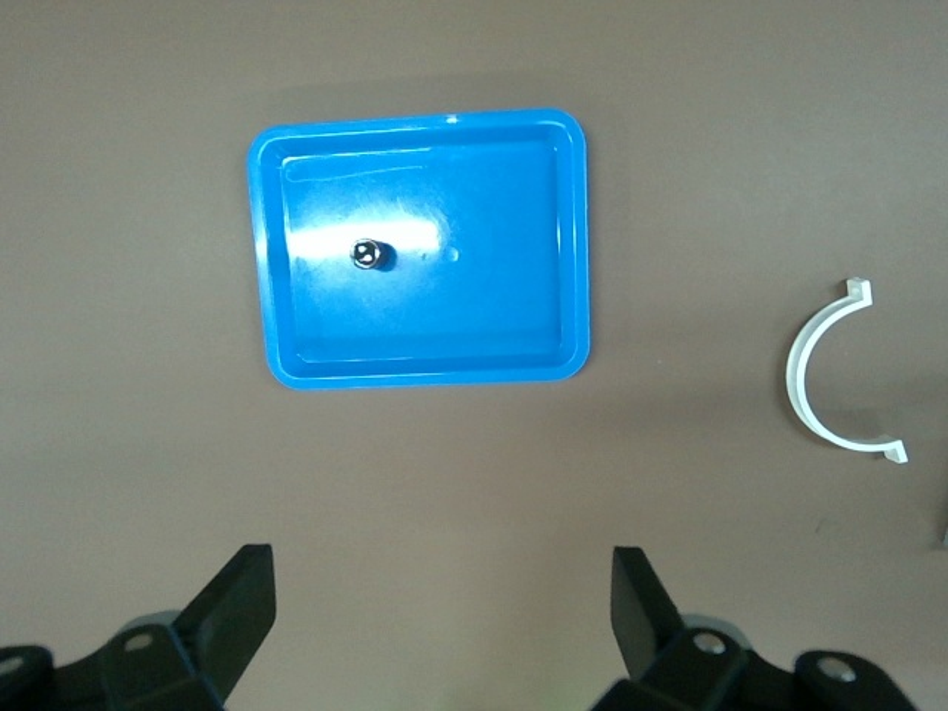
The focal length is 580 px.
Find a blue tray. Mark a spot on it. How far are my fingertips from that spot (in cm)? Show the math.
Where the fingertips would meet: pixel (442, 578), depth ≈ 16.4 cm
Blue tray: pixel (422, 259), depth ≈ 59.9 cm
Forward = object depth - fingertip depth = 59.9 - 16.4 = 43.5 cm
Right of the fingertips ≈ -4.8 cm
Down from the fingertips ≈ -16.8 cm
Total distance = √(forward² + right² + down²) = √(43.5² + (-4.8)² + (-16.8)²) = 46.9 cm
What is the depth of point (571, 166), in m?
0.56
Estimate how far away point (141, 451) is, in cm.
64.7
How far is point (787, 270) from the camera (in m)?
0.58
